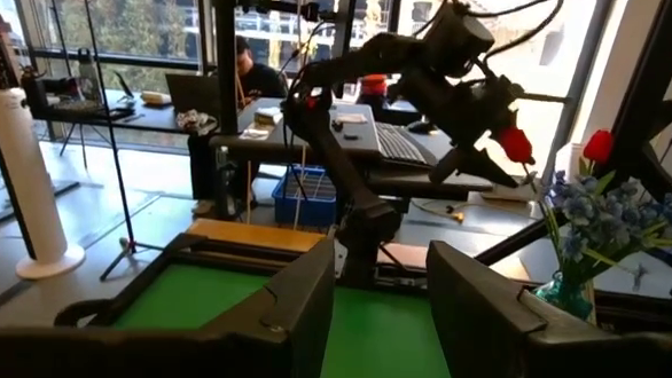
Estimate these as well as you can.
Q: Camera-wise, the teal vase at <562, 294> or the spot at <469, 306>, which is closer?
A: spot at <469, 306>
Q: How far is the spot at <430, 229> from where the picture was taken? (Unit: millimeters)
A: 2650
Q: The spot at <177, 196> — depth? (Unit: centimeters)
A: 284.7
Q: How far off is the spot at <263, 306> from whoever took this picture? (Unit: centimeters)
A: 6.6
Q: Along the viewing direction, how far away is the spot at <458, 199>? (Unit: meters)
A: 1.041
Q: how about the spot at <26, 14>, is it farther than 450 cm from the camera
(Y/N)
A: N
